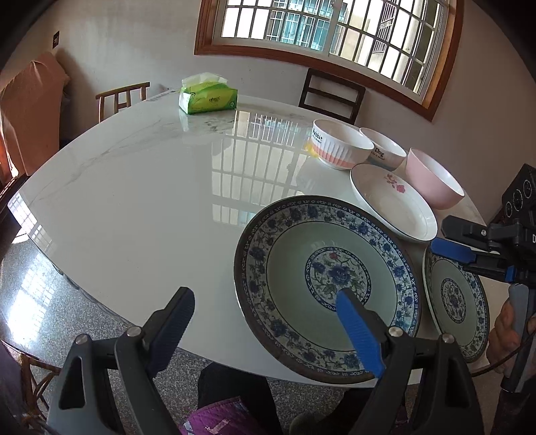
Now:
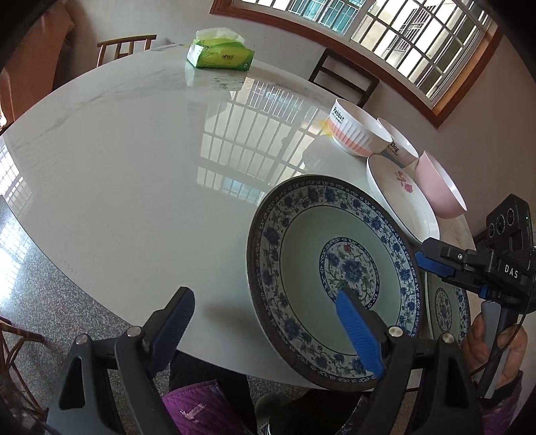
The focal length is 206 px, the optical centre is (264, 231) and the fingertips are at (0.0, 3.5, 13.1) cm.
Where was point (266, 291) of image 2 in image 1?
[252, 297]
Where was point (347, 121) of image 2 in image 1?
[325, 140]
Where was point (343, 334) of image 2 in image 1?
[340, 334]
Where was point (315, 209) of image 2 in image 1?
[299, 226]
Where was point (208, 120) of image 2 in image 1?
[214, 158]
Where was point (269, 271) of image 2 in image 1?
[256, 281]
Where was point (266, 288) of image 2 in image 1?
[252, 295]
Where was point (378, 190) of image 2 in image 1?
[361, 198]
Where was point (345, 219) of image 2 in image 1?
[330, 230]
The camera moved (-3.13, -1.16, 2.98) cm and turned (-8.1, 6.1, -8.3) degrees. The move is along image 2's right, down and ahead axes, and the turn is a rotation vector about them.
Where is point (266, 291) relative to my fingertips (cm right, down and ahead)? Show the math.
Same point in image 1: (252, 297)
Lens distortion: small
With the camera's turn undone = (252, 297) rotated by (8.1, -6.1, 8.3) degrees = (223, 263)
Shift in x = 223 - 266 = -43 px
Pixels from centre = 223 - 264 = -41 px
Depth = (focal length * move right - pixels from centre * move ahead) / shift = (206 * (-3.13) - (-41) * 2.98) / (-43) = (-644.78 - (-122.18)) / (-43) = -522.6 / (-43) = 12.2 cm
Right of the camera = (x - centre x) * depth / focal length = (266 - 264) * 12.2 / 206 = 0.1 cm
Down from the camera = (y - centre y) * depth / focal length = (291 - 231) * 12.2 / 206 = 3.6 cm
From the fingertips = (right, down, depth) - fingertips = (0.1, 3.6, 12.2) - (0.0, 3.5, 13.1) = (0.1, 0.1, -0.9) cm
Is that point where the fingertips would close? yes
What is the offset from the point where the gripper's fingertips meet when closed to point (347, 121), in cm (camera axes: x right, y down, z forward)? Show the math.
Same point in image 1: (325, 140)
Lens distortion: too large to triangulate
Depth by eye ≈ 25.3 cm
Right of the camera ≈ 12.2 cm
Down from the camera ≈ -16.1 cm
From the fingertips = (right, down, depth) - fingertips = (12.2, -16.1, 25.3) - (0.0, 3.5, 13.1) = (12.2, -19.6, 12.2) cm
Is that point where the fingertips would close? no
